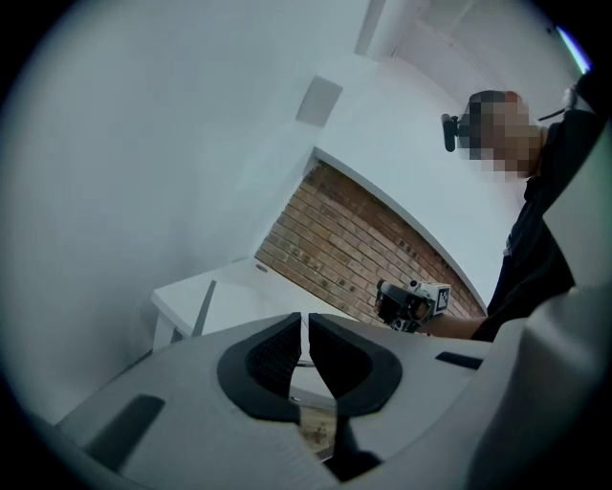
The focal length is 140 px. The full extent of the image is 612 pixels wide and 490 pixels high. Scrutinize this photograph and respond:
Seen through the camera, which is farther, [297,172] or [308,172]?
[308,172]

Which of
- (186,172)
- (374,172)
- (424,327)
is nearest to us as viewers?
(424,327)

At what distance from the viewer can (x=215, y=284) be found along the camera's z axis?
34.0 centimetres

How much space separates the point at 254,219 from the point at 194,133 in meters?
0.380

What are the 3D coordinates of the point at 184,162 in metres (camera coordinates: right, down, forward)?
(-0.305, -0.207, 0.275)

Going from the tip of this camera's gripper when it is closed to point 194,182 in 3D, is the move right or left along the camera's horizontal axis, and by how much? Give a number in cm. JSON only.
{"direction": "left", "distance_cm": 32.9}

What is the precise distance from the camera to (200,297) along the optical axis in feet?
0.858

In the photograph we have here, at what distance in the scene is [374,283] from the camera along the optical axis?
2.672 feet

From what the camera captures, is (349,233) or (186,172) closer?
(186,172)

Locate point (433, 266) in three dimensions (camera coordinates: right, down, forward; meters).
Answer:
(0.933, 0.164, 0.839)

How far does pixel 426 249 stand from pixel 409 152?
0.645 m

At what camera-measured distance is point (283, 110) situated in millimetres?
473

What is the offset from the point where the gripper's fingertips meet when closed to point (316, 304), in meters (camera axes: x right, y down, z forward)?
(0.049, 0.249, 0.574)

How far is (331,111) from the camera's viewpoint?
1.702 feet

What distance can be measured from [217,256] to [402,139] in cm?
118.7

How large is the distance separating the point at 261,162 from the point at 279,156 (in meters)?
0.085

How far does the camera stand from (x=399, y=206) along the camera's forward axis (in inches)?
26.83

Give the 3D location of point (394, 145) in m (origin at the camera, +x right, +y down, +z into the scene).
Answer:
(0.514, -0.562, 0.658)

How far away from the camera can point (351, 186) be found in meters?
0.802

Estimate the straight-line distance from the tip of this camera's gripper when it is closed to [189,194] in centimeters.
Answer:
46.9

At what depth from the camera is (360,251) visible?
80.9 centimetres

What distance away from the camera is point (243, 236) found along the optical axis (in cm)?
58.4

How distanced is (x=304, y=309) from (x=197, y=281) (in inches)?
15.86

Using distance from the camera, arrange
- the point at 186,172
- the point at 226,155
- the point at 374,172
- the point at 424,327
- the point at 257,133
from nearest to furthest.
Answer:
the point at 424,327
the point at 186,172
the point at 226,155
the point at 257,133
the point at 374,172

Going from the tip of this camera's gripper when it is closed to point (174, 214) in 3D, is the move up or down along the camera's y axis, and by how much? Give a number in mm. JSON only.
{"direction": "up", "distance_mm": 138}

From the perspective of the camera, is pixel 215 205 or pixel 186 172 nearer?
pixel 186 172

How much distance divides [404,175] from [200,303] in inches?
39.48
